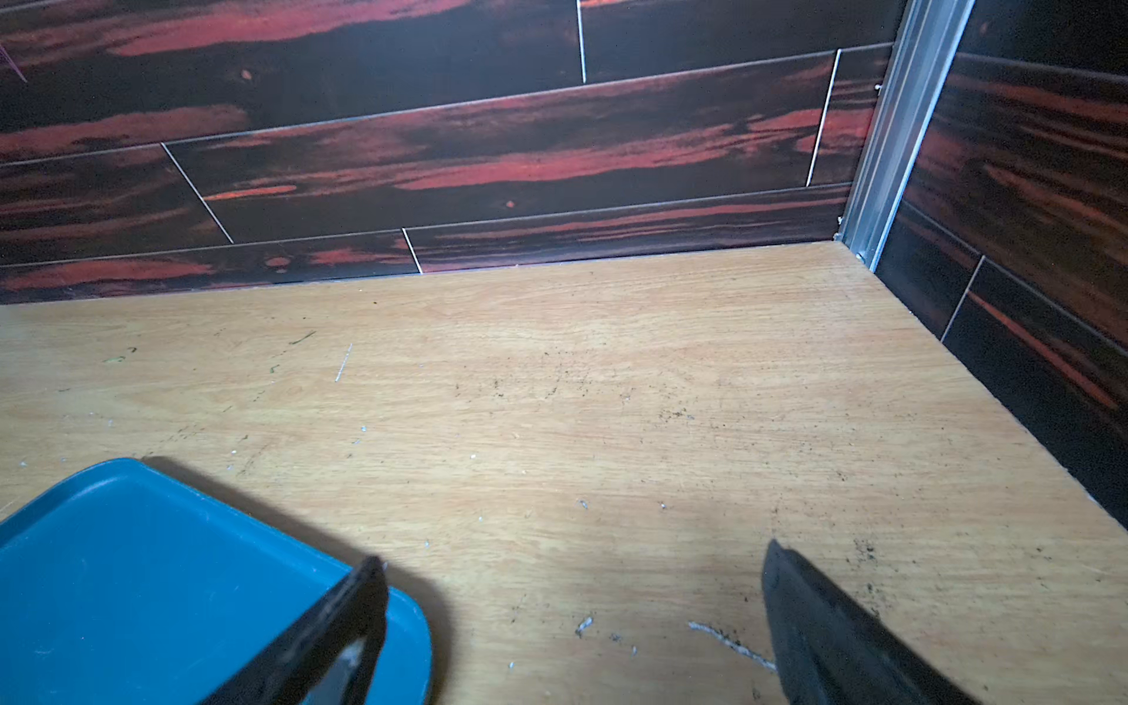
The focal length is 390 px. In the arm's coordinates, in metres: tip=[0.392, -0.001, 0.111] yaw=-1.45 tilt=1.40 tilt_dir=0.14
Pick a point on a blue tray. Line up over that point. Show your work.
Blue tray: at (150, 586)
Spot straight below the gripper: below the picture
Gap right in the picture ≈ -0.241 m
Gap up in the picture ≈ 0.051 m
Picture right, in the arm's axes = (cos(yaw), sin(yaw)) = (cos(-1.45), sin(-1.45)) = (0.121, -0.993)
Picture up, in the arm's axes = (-sin(yaw), cos(yaw)) = (0.993, 0.121)
Move = gap right × picture right + gap up × picture up = -0.241 × (0.121, -0.993) + 0.051 × (0.993, 0.121) = (0.021, 0.245) m
New position = tip + move = (0.392, -0.001) + (0.021, 0.245) = (0.413, 0.244) m
Distance to move = √(0.021² + 0.245²) = 0.246 m
Lined up to begin with (within 0.02 m)? 0.246 ≥ 0.02, so no
